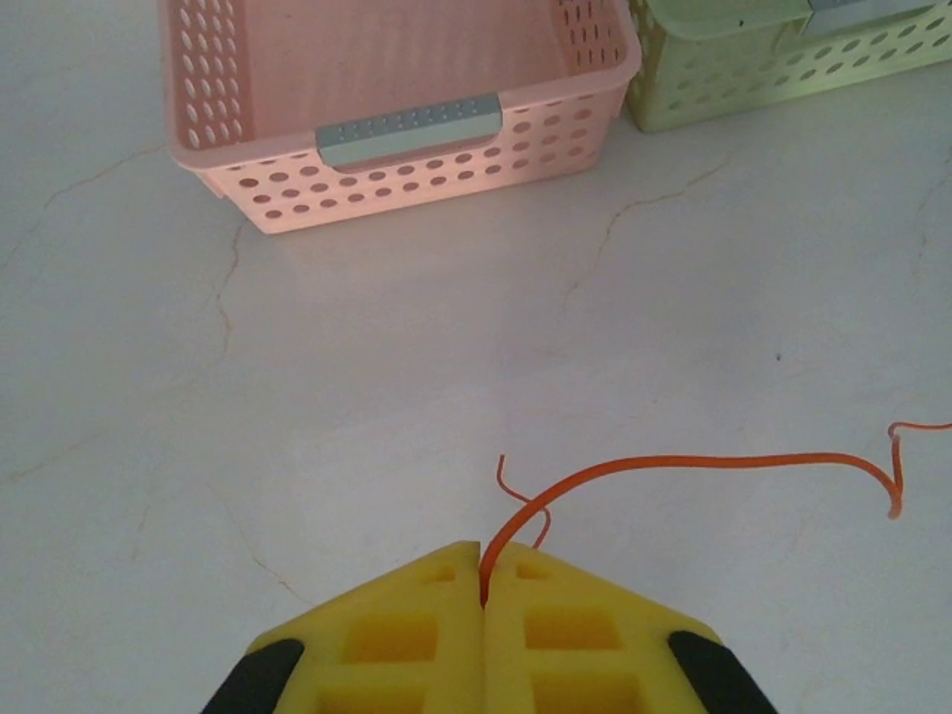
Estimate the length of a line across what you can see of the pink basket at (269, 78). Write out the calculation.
True span ≈ 20.2 cm
Edges: (167, 116), (612, 116)
Span in the image = 612 − 167 = 445 px
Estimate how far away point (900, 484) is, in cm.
26.8
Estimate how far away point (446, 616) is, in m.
0.069
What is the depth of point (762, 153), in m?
0.324
